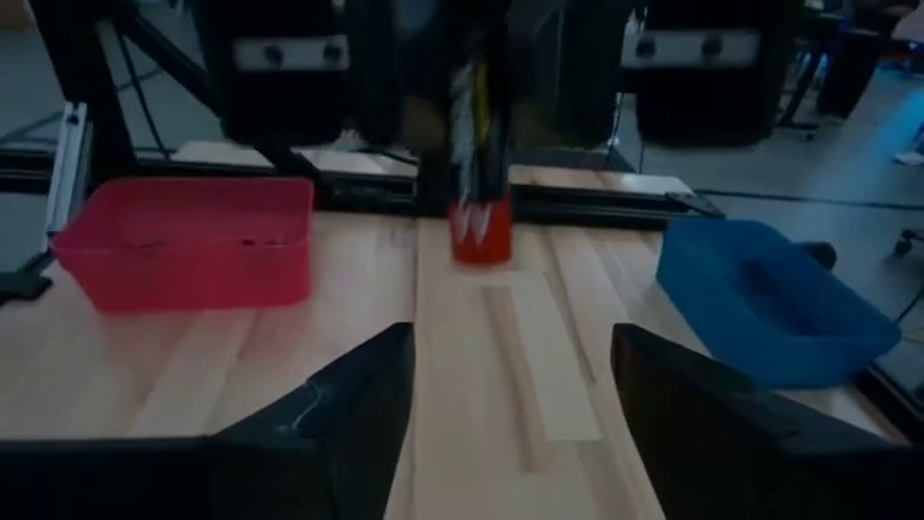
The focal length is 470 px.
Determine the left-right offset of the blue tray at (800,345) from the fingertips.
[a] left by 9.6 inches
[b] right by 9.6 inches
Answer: [b]
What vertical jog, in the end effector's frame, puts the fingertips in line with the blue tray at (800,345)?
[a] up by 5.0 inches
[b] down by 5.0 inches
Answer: [b]
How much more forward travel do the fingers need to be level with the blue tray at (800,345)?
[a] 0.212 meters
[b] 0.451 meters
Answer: [a]
